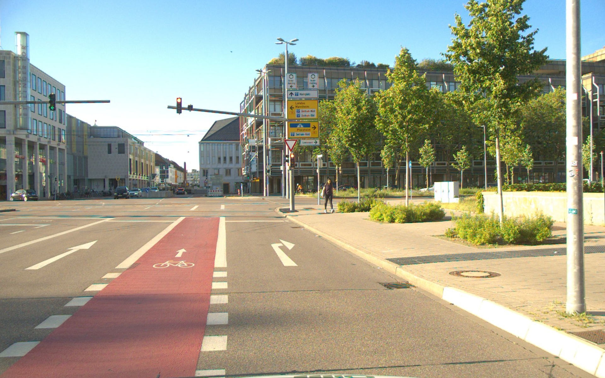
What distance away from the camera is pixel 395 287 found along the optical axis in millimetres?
8042

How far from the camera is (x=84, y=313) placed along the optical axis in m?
6.20

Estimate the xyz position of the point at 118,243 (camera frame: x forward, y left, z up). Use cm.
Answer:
(1356, 505, -147)

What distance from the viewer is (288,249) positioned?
1270 centimetres

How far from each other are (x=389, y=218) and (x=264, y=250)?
7.76m

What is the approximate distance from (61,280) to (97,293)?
55.7 inches

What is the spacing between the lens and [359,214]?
2332 cm

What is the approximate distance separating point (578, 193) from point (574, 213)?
21 cm

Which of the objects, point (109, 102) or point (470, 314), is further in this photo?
point (109, 102)

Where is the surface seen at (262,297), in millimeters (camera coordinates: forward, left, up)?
(7105, 626, -1486)

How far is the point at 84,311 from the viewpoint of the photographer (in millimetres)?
6243

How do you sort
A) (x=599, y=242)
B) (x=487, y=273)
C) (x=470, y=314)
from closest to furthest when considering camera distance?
1. (x=470, y=314)
2. (x=487, y=273)
3. (x=599, y=242)

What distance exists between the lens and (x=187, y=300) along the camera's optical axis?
6.89 metres

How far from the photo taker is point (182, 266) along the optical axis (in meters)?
9.95

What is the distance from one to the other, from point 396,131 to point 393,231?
19.8 feet

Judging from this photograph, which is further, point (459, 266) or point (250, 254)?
point (250, 254)

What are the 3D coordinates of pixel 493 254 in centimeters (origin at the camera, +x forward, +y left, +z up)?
(1007, -368, -129)

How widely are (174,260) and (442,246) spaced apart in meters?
6.06

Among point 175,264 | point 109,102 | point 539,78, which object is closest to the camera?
point 175,264

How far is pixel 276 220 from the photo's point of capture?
75.8 ft

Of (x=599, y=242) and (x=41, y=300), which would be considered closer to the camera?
(x=41, y=300)

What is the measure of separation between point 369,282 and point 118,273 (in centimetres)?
444

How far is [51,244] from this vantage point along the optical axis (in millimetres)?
13463
